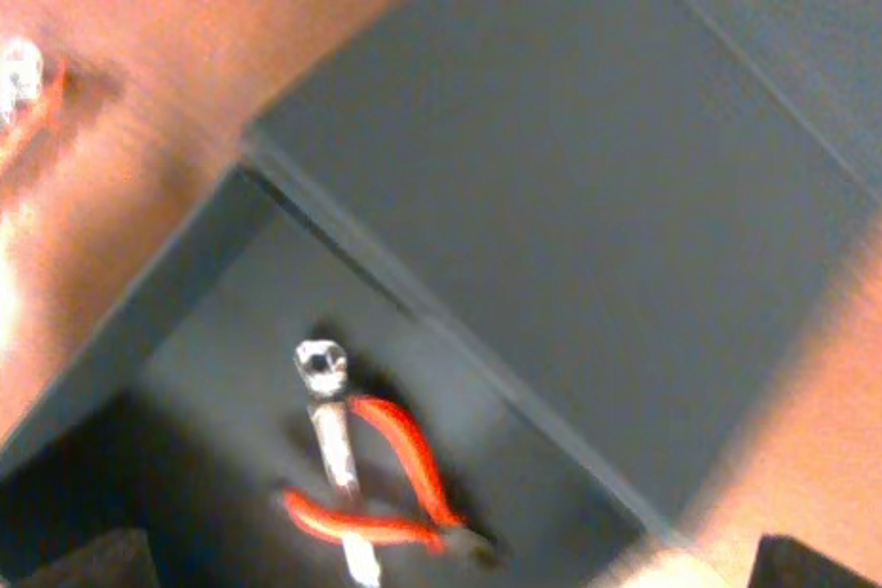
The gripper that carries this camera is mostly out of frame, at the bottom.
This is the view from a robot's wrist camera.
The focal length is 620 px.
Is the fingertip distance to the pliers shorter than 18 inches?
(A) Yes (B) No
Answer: (A) Yes
